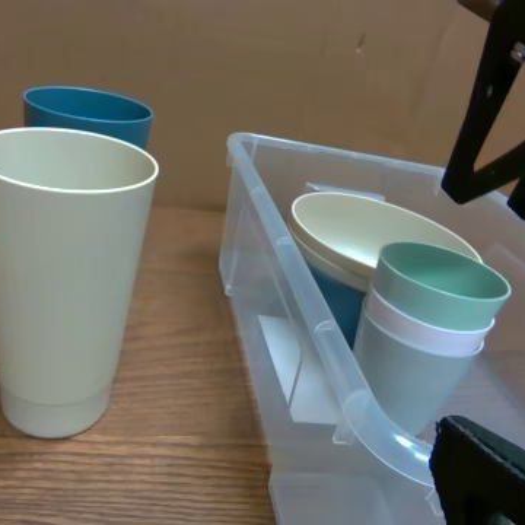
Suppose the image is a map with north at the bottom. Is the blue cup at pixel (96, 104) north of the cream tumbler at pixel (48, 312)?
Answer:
no
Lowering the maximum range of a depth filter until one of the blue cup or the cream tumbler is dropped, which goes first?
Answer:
the blue cup
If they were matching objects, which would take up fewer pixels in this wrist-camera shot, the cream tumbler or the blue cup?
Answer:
the blue cup
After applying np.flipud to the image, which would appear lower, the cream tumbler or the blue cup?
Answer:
the blue cup
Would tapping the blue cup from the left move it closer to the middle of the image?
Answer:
yes
